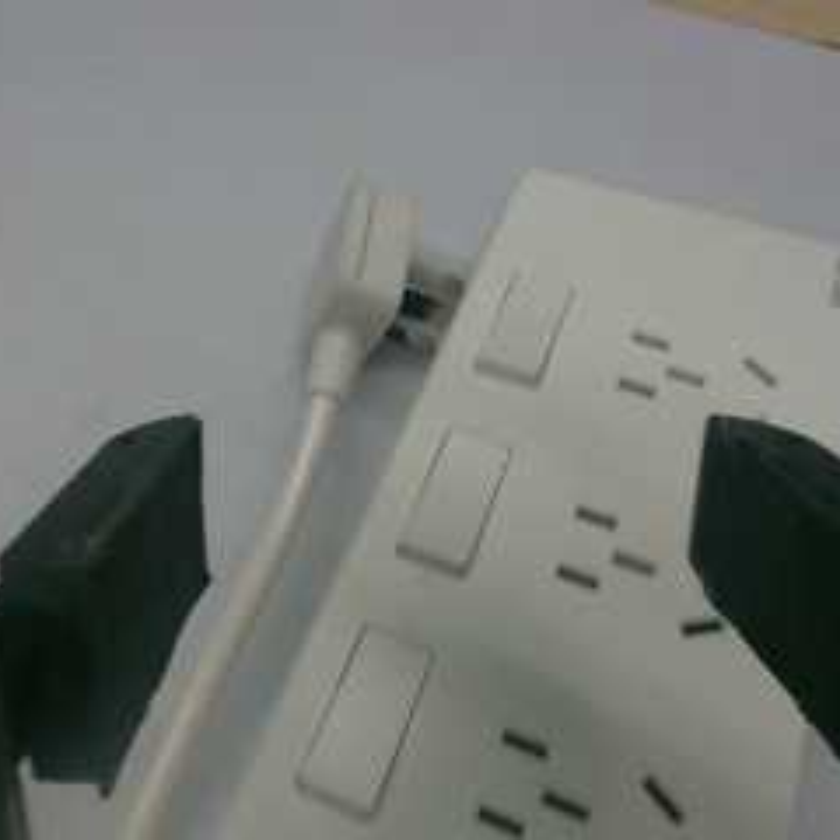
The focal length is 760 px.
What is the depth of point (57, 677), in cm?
6.7
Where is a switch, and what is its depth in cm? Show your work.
Pixel: (456, 498)
Opposite edges: (431, 561), (478, 440)
Size in the image = √((478 - 431)² + (561 - 440)²) = 130 px
Actual size ≈ 2.6 cm
Distance = focal length × actual size / size in the image = 760 × 2.6 / 130 = 15.2 cm
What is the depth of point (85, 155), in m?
0.237
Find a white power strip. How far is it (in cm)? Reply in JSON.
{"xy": [526, 698], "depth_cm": 13.0}
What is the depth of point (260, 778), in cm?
12.6
